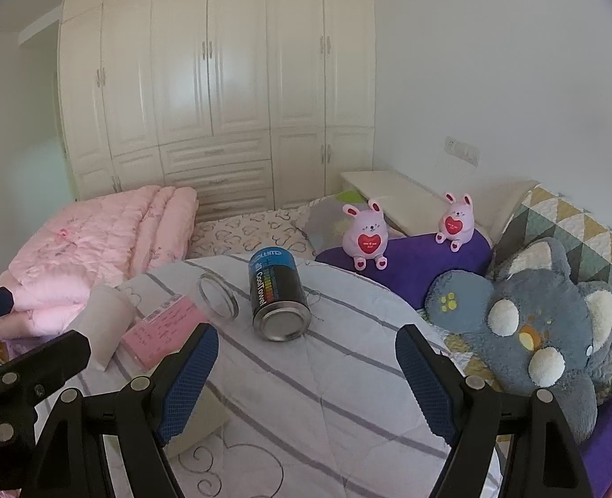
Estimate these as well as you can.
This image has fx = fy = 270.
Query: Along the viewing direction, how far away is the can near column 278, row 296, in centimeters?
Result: It's about 28.0 cm away.
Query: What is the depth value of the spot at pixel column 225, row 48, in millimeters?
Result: Approximately 1391 mm.
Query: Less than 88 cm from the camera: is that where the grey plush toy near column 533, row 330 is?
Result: yes
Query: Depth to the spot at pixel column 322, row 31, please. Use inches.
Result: Roughly 57.1 in.
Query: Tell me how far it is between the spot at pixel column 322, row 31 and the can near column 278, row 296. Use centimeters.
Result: It comes to 194.1 cm.
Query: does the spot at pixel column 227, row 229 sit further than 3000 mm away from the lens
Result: no
